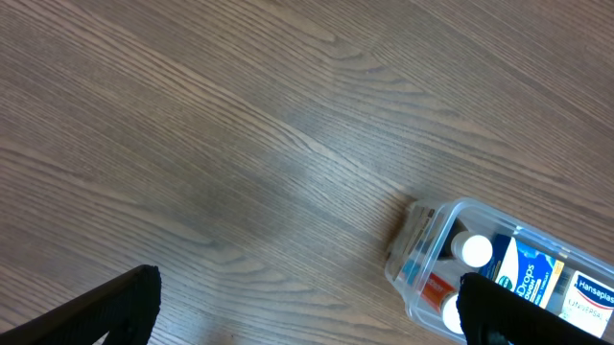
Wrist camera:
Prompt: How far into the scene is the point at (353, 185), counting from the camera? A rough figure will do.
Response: Close to 15 in.

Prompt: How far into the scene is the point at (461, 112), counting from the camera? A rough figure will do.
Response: Close to 16 in.

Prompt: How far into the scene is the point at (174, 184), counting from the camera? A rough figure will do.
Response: Close to 14 in.

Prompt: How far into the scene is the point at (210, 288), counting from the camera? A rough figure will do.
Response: Close to 14 in.

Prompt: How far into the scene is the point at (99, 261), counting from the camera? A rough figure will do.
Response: Close to 14 in.

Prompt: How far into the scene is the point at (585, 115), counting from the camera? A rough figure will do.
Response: Close to 17 in.

